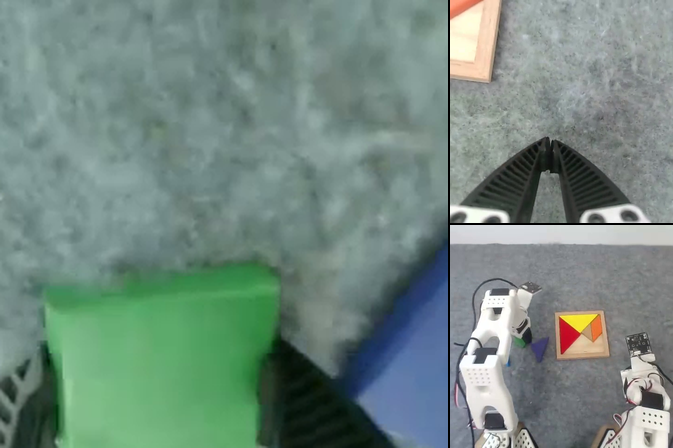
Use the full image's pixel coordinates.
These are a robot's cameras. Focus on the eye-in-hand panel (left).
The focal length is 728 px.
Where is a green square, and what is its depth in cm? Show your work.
Pixel: (157, 334)
Opposite edges: (58, 385), (263, 364)
Size in pixels = sqrt((263 - 58)^2 + (385 - 364)^2) = 206 px
Physical size ≈ 3.4 cm
Distance from the camera = focal length * physical size / size in pixels = 728 * 3.4 / 206 = 12.0 cm
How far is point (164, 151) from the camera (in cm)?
11.5
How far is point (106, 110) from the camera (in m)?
0.112
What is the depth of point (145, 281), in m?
0.123
